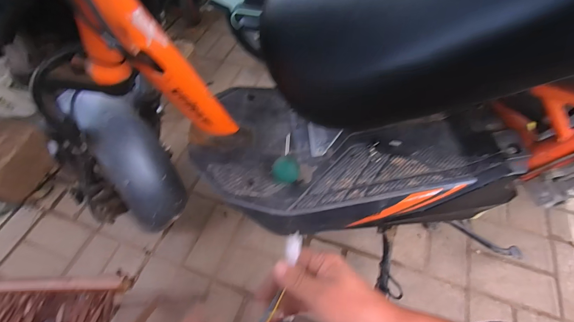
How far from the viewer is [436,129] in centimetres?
46.9

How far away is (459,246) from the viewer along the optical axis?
69.7 cm

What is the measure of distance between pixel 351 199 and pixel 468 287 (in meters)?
0.45

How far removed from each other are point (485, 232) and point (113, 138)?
915 millimetres

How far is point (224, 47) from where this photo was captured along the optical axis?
1.22 meters

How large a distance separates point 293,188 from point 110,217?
1.455 feet

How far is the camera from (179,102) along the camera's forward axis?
417 millimetres

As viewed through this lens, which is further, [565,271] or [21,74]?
[565,271]

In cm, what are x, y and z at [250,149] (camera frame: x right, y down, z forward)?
(-6.8, -2.2, 49.4)

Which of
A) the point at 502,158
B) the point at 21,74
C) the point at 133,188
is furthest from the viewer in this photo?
the point at 133,188

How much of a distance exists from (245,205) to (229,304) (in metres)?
0.37

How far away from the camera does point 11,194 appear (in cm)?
81.5

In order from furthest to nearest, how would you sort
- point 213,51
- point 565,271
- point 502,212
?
point 213,51, point 502,212, point 565,271

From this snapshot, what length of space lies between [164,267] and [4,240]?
516 millimetres

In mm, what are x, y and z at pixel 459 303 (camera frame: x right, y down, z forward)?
(407, 338, 632)

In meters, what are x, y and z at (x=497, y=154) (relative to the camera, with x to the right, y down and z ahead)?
(0.317, -0.011, 0.403)

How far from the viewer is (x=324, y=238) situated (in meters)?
0.73

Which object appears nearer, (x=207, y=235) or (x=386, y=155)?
(x=386, y=155)

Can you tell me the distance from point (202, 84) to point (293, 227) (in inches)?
11.27

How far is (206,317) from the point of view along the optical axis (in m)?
0.66

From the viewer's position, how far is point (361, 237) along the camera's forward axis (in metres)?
0.70

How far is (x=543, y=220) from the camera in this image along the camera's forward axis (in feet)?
2.36

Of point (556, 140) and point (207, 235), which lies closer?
point (556, 140)
